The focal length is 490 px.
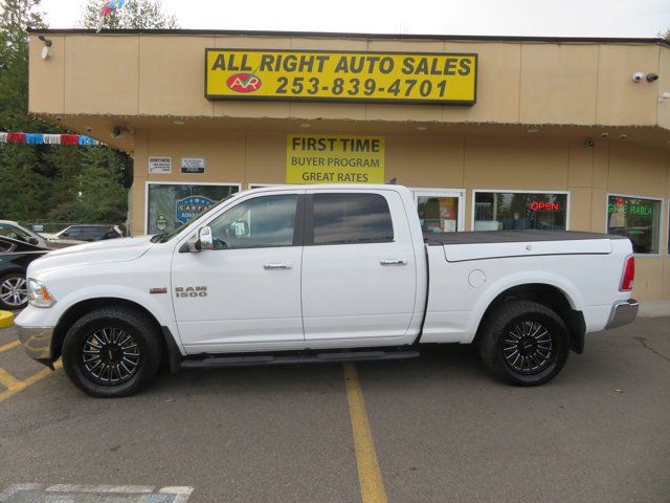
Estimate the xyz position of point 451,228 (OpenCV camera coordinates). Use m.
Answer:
(2.35, -0.45, 9.80)

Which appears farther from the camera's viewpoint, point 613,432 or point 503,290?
point 503,290

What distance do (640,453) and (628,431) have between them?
0.40 metres

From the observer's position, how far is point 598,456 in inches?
138

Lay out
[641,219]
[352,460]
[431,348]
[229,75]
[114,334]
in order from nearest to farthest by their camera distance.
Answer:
1. [352,460]
2. [114,334]
3. [431,348]
4. [229,75]
5. [641,219]

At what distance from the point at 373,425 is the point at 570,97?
7275mm

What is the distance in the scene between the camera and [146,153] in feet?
31.2

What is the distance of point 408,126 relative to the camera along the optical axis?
895 centimetres

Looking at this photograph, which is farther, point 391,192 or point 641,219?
point 641,219

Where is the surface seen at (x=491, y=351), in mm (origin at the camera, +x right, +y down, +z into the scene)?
(1544, 986, 4801)

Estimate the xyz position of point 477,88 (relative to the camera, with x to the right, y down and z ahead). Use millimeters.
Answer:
(2523, -2874, 8594)

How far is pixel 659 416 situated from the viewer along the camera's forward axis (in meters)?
4.23

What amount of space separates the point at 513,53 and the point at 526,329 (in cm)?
586

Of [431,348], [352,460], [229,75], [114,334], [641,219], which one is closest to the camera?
[352,460]

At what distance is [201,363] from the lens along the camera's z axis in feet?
14.7

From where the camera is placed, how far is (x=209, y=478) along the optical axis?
319 cm

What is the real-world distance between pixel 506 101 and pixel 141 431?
775 cm

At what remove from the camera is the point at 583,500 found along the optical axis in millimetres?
2959

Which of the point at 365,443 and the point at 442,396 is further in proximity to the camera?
the point at 442,396

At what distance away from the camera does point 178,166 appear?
9.55 meters

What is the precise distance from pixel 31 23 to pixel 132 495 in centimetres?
5053

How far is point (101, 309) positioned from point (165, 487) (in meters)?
2.00

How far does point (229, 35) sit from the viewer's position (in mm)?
8547
